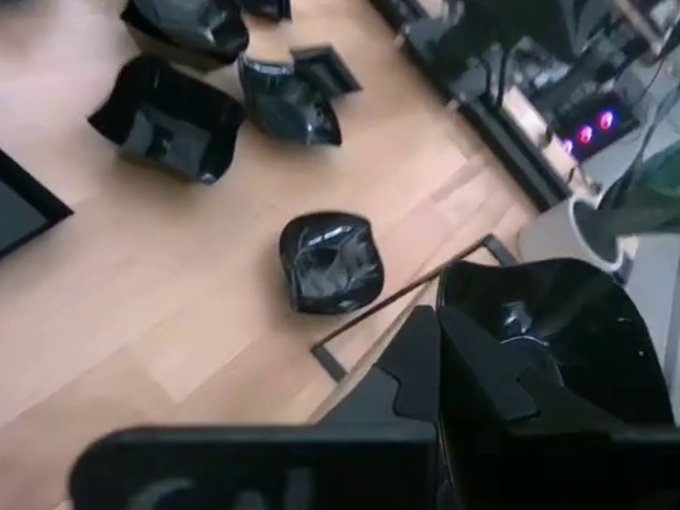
In this photo, of point x=349, y=99 and point x=303, y=229, the one closer to the camera is point x=303, y=229.
In camera coordinates, point x=143, y=315 has a depth of 12.0in.
In this photo, of point x=370, y=110 and point x=72, y=410, the one closer to the camera is point x=72, y=410.
The distance of point x=303, y=229 from point x=72, y=410 is about 7.2in.
The z-distance from the camera to point x=232, y=106 is 14.4in.
Along the camera's viewing axis, point x=286, y=155 is 16.5in out.
The distance from point x=232, y=106 to point x=370, y=110 is 7.4in.
